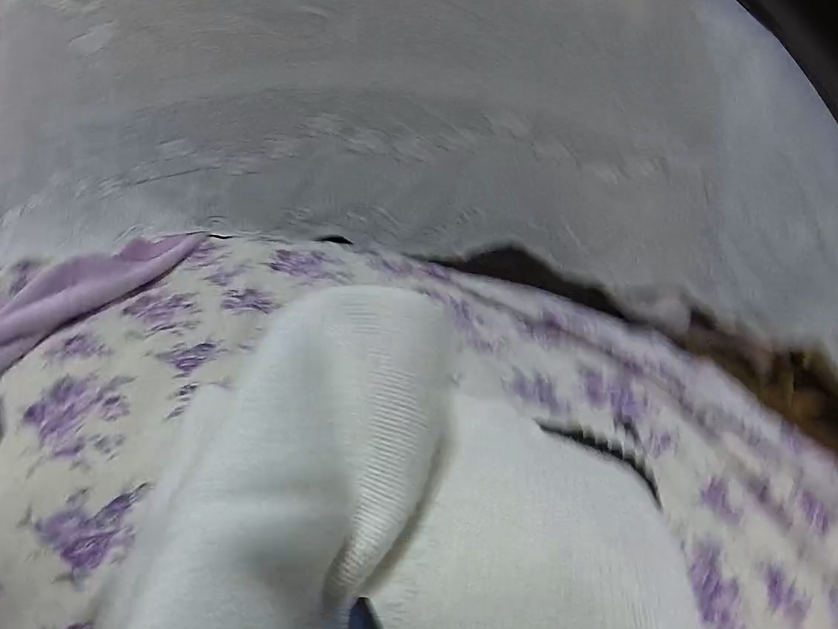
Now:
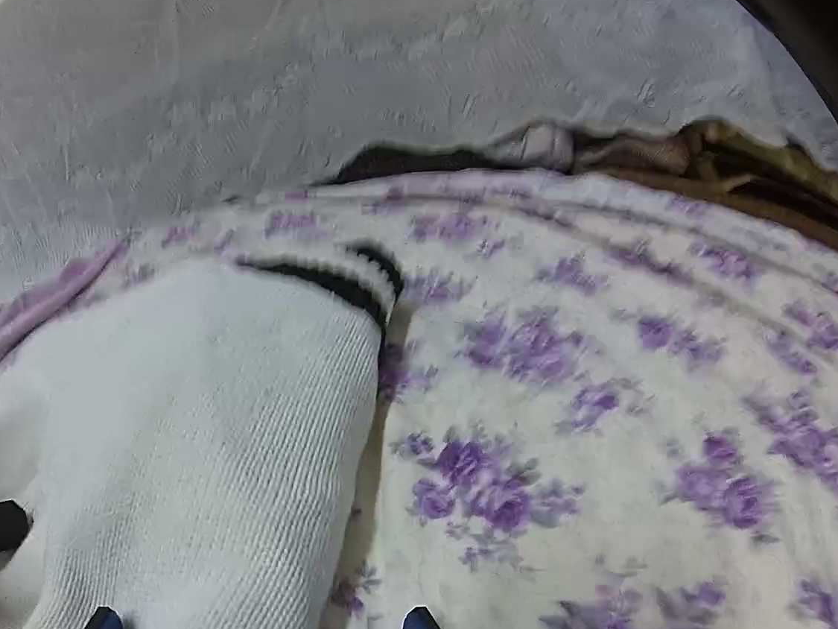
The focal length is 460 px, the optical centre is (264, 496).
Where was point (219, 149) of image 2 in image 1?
[347, 180]
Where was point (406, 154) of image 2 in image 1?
[541, 267]
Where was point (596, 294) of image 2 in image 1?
[740, 532]
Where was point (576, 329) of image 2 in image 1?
[733, 575]
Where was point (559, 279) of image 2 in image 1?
[716, 503]
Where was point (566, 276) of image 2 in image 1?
[719, 500]
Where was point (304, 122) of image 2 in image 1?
[451, 191]
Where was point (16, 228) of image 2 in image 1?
[73, 177]
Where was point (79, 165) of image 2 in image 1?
[177, 134]
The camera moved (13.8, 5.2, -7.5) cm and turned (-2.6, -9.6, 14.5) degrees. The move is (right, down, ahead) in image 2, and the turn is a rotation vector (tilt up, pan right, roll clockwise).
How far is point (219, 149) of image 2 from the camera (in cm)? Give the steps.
Match in image 1: (347, 180)
Lens distortion: too large to triangulate
Depth ≈ 51.4 cm
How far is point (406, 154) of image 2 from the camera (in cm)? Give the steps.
Match in image 1: (541, 267)
Lens distortion: too large to triangulate
Depth ≈ 43.6 cm
